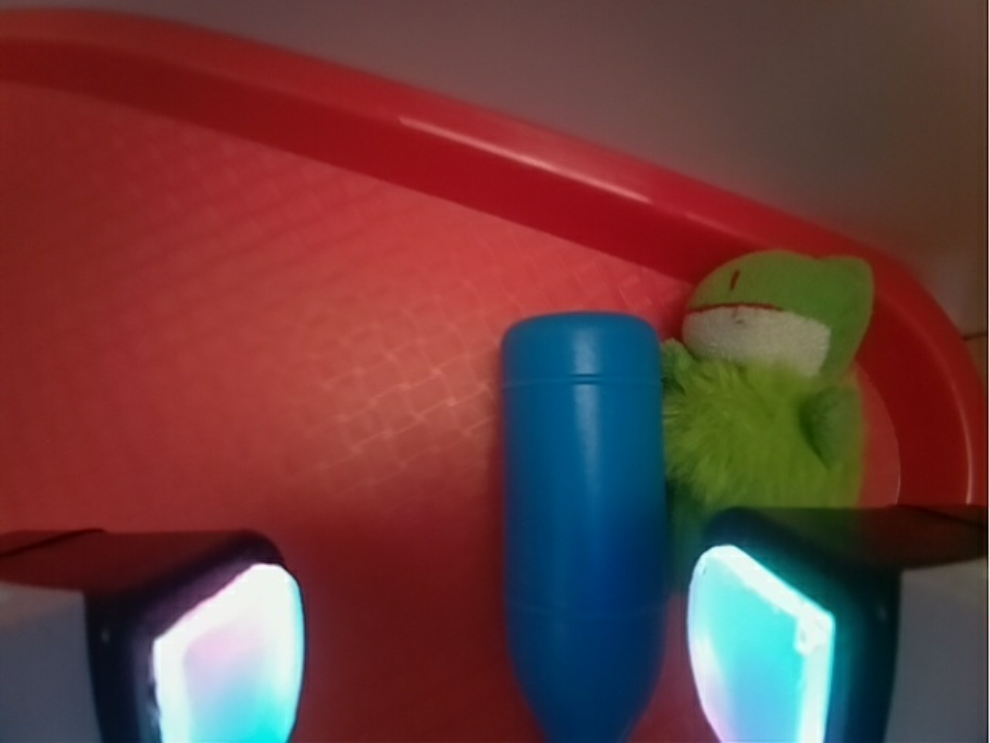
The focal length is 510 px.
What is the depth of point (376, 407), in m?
0.125
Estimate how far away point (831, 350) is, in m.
0.102
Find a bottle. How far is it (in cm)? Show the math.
Location: (585, 499)
Opposite edges: (506, 529), (666, 526)
Size in the image = sqrt((666 - 506)^2 + (529 - 526)^2) = 160 px
Physical size ≈ 3.3 cm
Depth = focal length * physical size / size in the image = 510 * 3.3 / 160 = 10.5 cm
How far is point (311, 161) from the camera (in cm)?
13.2
